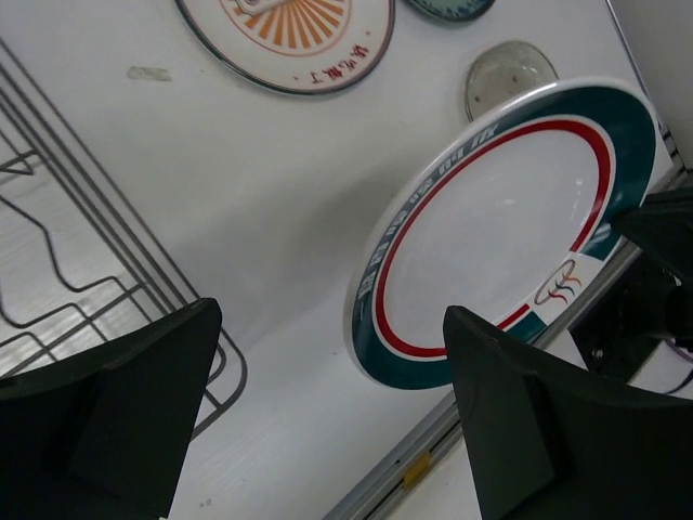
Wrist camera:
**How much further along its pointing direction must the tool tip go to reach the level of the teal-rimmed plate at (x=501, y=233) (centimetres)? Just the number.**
7.2

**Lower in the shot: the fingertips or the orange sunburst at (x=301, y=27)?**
the fingertips

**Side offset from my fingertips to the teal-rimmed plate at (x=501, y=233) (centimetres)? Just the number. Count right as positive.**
+8.7

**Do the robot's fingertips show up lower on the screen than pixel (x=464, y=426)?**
no

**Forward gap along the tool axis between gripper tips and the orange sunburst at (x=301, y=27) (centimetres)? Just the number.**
31.6

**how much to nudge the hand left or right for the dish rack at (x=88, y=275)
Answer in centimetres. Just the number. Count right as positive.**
-18.1

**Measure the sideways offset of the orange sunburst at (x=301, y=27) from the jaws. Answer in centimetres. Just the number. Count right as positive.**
-3.6

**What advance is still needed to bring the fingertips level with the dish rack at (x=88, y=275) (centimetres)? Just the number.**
10.3

